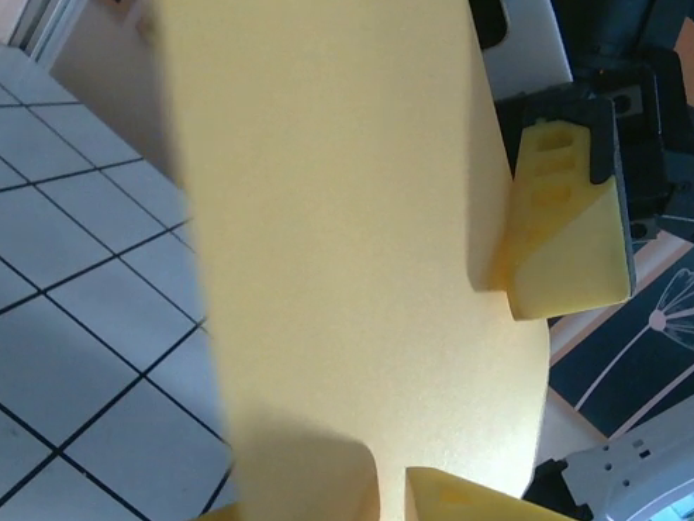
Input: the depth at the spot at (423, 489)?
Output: 7.9 cm.
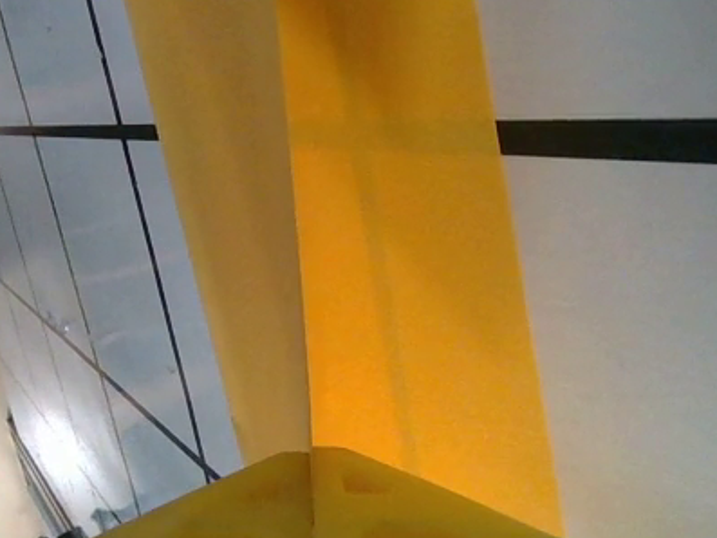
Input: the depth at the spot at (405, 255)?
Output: 10.0 cm.
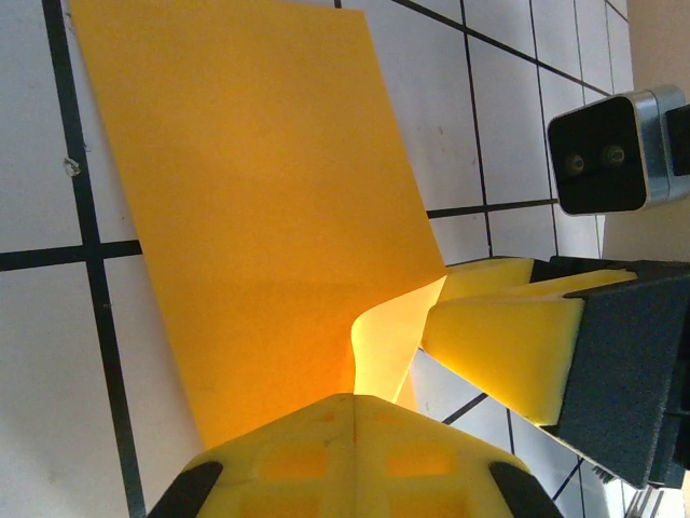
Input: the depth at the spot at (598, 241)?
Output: 38.4 cm.
